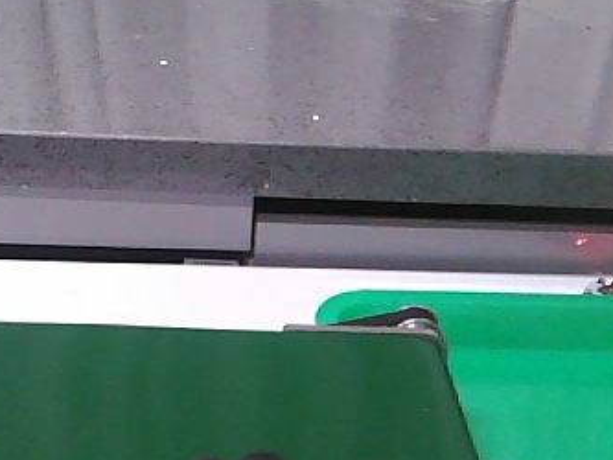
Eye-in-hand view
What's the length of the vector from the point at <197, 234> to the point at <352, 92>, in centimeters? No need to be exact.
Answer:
Approximately 17 centimeters.
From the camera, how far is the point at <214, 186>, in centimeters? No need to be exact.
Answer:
Approximately 61 centimeters.
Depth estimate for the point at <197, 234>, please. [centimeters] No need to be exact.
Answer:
Approximately 63 centimeters.
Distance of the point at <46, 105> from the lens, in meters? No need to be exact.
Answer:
Approximately 0.62 meters.
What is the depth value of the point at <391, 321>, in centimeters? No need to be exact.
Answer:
Approximately 46 centimeters.
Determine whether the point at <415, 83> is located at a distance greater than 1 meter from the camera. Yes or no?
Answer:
No.
